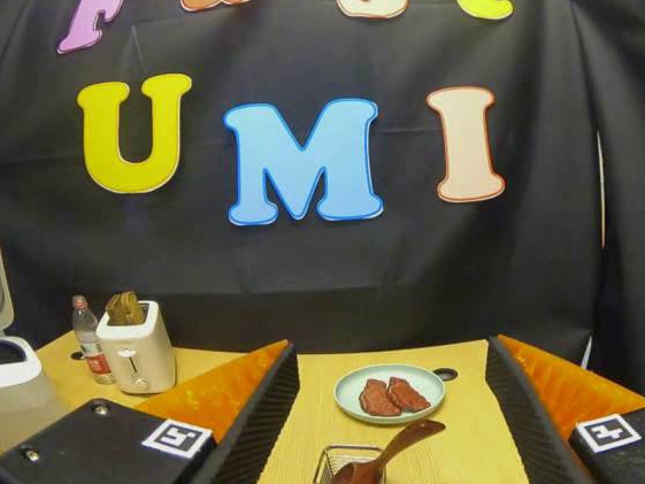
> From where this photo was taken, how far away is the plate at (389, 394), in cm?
60 cm.
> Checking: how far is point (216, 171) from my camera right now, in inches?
33 in.
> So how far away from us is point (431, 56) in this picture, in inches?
30 in.
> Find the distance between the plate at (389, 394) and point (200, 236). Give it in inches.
22 in.
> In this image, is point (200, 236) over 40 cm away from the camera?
Yes.
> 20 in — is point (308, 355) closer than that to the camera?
No.
